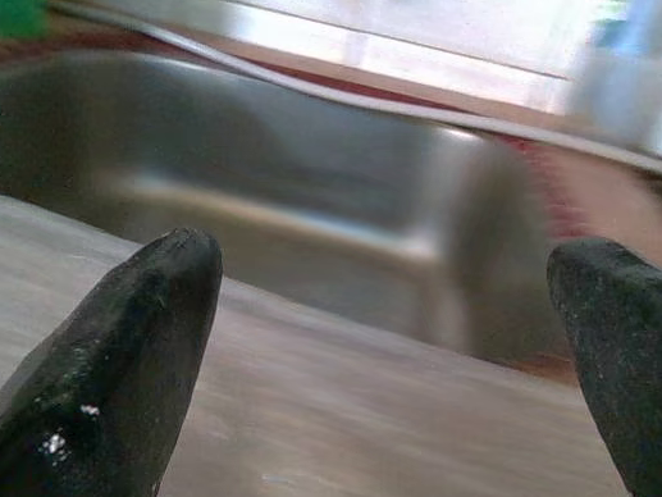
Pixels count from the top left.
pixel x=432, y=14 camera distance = 496 millimetres.
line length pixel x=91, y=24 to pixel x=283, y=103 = 194 millimetres.
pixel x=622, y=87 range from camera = 399 millimetres.
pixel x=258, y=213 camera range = 520 millimetres.
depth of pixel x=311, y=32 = 522 millimetres.
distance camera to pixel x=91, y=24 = 470 millimetres.
